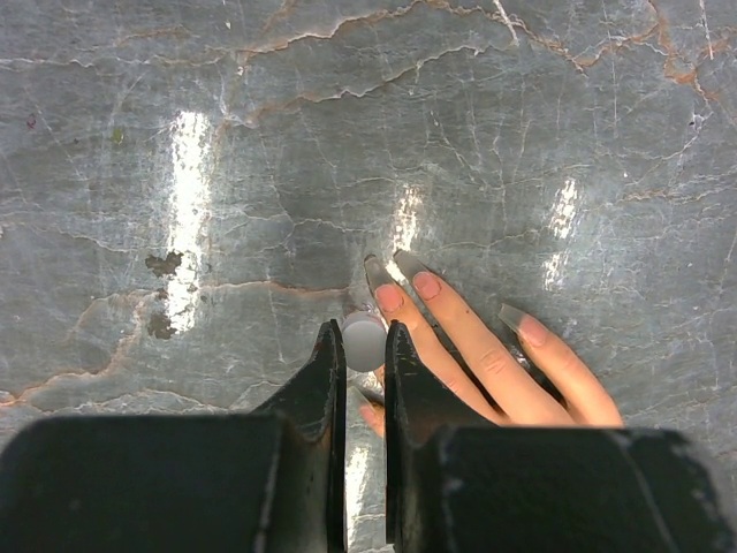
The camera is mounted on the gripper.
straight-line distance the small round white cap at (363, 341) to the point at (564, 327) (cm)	12
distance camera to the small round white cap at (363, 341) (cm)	14
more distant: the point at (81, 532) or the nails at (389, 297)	nails at (389, 297)
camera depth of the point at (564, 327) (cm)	22
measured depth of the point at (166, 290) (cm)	17
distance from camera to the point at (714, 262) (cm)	22
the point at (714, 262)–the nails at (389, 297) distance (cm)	17
